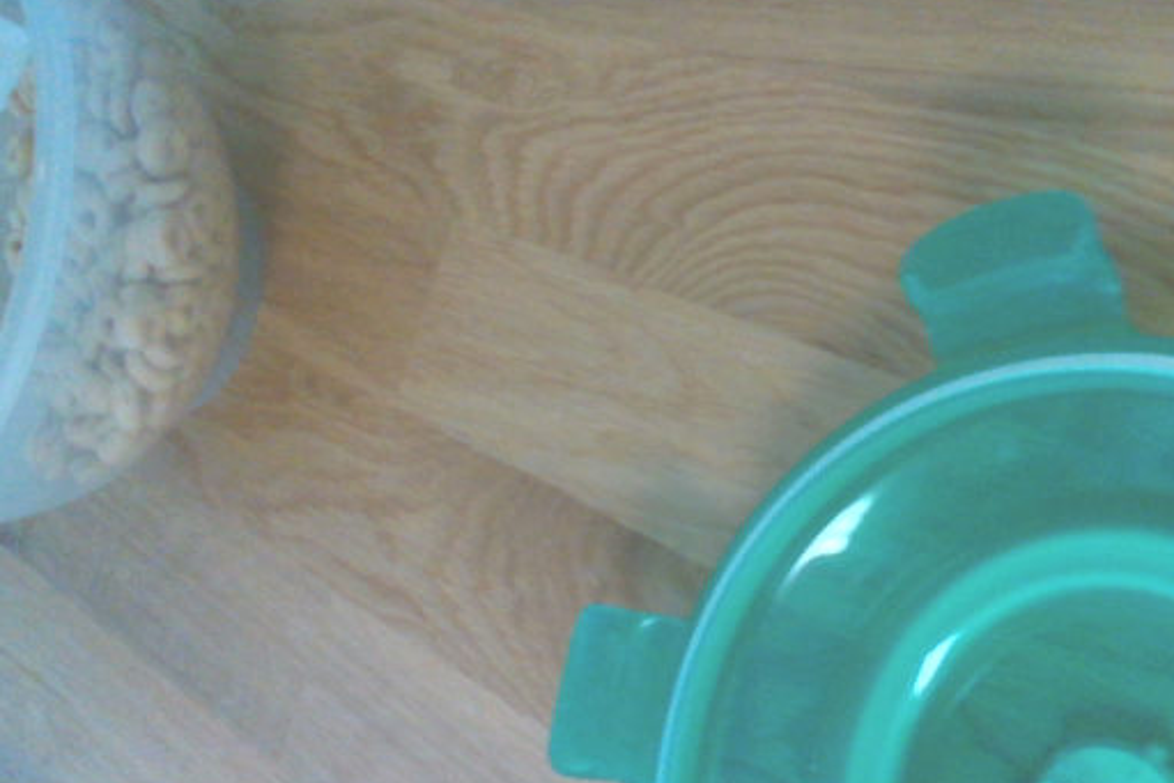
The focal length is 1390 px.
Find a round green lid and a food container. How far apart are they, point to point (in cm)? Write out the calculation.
Round green lid: pixel (1083, 752), depth ≈ 23.6 cm
Food container: pixel (90, 244), depth ≈ 31.5 cm
Gap in the image plane ≈ 22.6 cm
Depth gap = 31.5 − 23.6 = 7.9 cm
Distance = √(gap in the image plane² + depth gap²) = √(22.6² + 7.9²) = 23.9 cm
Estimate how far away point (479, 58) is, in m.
0.341
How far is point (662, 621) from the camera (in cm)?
26.2
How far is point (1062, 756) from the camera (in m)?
0.239
